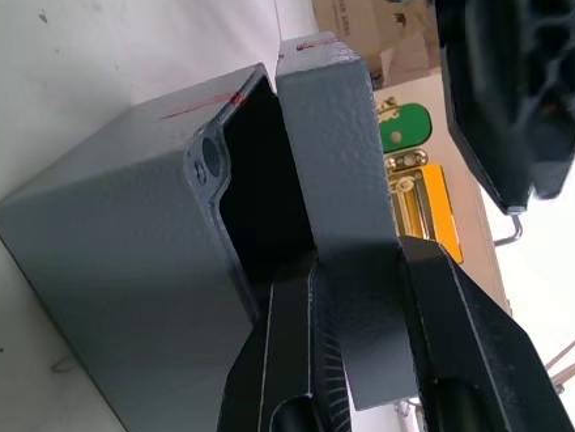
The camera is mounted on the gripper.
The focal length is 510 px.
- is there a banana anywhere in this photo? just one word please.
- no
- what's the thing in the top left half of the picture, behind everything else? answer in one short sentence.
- it's a plain white surface with a few small dark marks on it.
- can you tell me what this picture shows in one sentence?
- a black gripper is holding the grey lid or door of an open grey metal box on a white surface, with some green and yellow items and cardboard off to the right.
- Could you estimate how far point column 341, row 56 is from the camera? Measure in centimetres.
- Its depth is about 8.8 centimetres.
